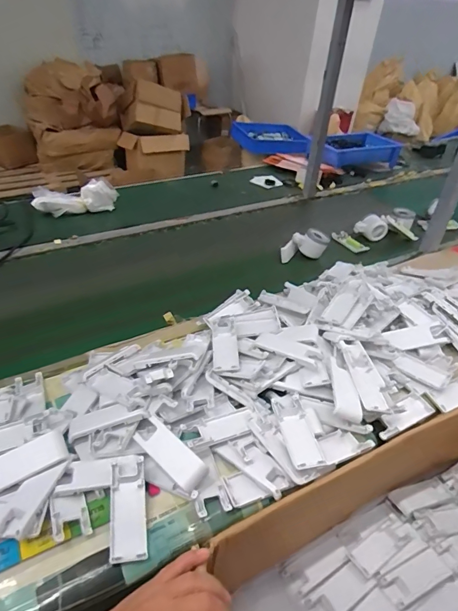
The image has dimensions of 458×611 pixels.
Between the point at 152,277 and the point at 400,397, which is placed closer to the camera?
the point at 400,397

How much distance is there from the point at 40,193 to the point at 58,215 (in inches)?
2.80

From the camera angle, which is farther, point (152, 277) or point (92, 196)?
point (92, 196)

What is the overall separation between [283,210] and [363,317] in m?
0.630

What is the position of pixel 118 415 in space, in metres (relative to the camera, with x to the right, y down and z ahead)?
(-0.146, 0.143, 0.501)

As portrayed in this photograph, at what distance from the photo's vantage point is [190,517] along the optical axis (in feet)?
1.441

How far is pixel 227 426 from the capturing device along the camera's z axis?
1.700ft

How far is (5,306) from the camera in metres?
0.734

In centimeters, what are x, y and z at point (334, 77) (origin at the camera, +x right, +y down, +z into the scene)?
(29.1, -63.4, 113.4)

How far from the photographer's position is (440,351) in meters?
0.683

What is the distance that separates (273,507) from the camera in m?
0.430

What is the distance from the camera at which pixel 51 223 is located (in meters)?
1.071

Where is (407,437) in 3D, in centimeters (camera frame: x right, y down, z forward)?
(23.3, 17.4, 53.2)

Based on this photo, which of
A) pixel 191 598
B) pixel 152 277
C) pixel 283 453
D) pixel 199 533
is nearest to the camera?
pixel 191 598

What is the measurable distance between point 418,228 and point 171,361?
93.5 cm

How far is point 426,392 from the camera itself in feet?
2.024

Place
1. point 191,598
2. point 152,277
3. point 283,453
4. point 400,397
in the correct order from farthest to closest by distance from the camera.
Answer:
1. point 152,277
2. point 400,397
3. point 283,453
4. point 191,598

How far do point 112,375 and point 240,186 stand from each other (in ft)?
3.014

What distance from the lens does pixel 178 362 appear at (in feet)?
1.834

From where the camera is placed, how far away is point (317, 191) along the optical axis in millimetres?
1332

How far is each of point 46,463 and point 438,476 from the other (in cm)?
62.4

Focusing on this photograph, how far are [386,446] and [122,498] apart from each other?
335 mm
